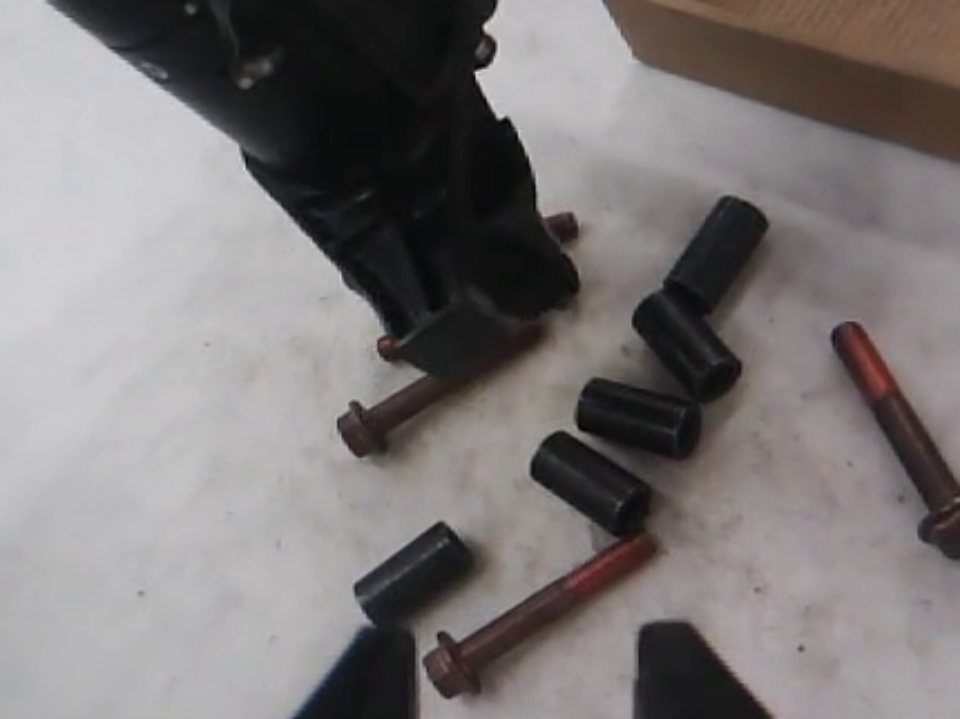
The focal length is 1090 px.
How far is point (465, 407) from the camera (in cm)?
36.2
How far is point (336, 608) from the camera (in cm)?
34.9
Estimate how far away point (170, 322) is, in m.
0.431
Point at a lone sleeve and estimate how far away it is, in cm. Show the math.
Pixel: (416, 572)
Edges: (364, 614), (463, 541)
Apparent span = √((463 - 364)² + (614 - 541)²) = 123 px
Real span ≈ 3.7 cm
Depth = focal length · real span / apparent span = 1090 · 3.7 / 123 = 32.8 cm
